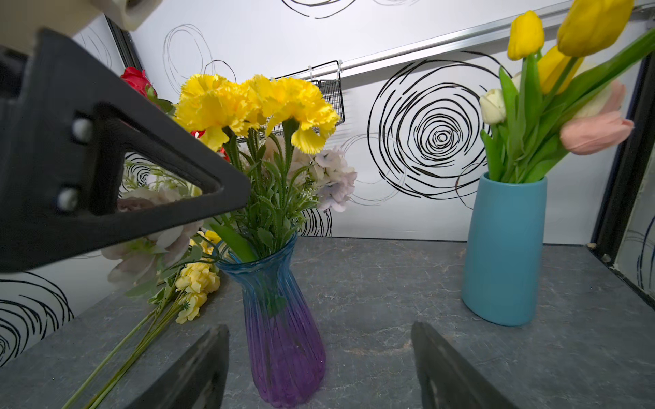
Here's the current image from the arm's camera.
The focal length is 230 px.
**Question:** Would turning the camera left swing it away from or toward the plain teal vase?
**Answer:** away from

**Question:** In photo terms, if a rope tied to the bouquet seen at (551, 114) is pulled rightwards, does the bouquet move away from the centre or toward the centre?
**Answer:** away from the centre

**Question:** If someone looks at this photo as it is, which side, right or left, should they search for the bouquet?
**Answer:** right

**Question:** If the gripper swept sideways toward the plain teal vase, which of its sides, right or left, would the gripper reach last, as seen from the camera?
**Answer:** right

